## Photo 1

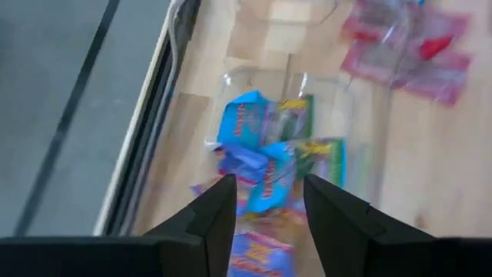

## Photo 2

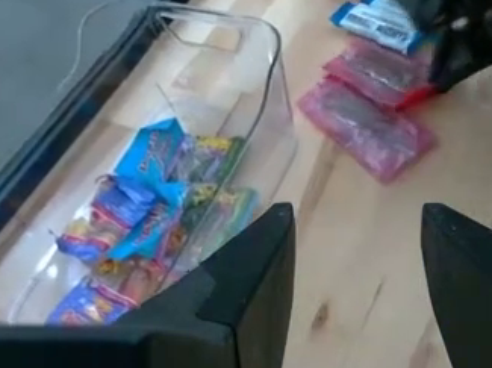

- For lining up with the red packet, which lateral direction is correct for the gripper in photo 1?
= right
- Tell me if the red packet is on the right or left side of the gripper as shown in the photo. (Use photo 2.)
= right
